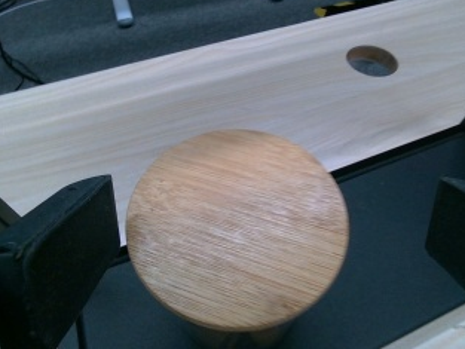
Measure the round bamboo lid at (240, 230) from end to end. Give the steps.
Real span ≈ 6.6 cm
Edges: (127, 230), (348, 230)
Span in the image = 348 - 127 = 221 px
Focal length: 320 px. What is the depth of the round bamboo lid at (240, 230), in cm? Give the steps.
Depth = focal length × real span / span in the image = 320 × 6.6 / 221 = 9.6 cm
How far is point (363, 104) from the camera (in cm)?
28.0
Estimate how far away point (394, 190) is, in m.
0.210
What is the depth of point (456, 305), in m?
0.172
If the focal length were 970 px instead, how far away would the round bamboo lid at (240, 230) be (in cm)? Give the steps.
Depth = focal length × real span / span in the image = 970 × 6.6 / 221 = 29.0 cm
